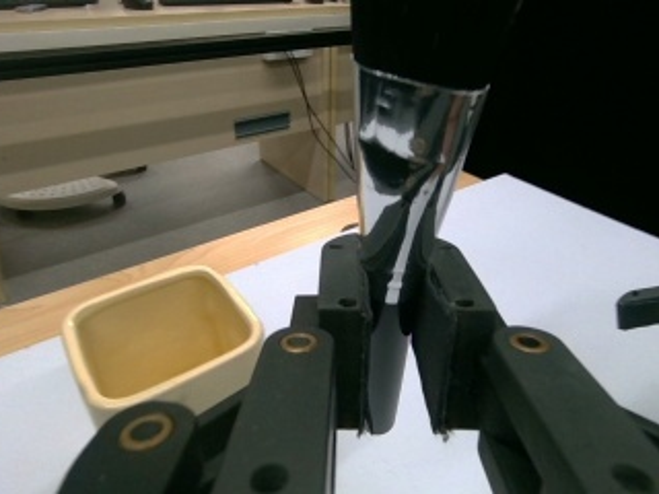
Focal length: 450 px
Prompt: Please determine how far apart the spot at column 598, row 318 and the spot at column 324, row 83 are. (Unit: millimeters)
Response: Roughly 1399 mm.

Prompt: Is the spot at column 598, row 318 further back in the scene than the spot at column 97, row 287?
Response: No.

Prompt: Of the spot at column 239, row 83 and the spot at column 487, row 311, which sits deeper in the scene?
Response: The spot at column 239, row 83.

Prompt: Give me the range from the camera to the spot at column 324, row 83. (Unit: millimeters)
Response: Roughly 1598 mm.

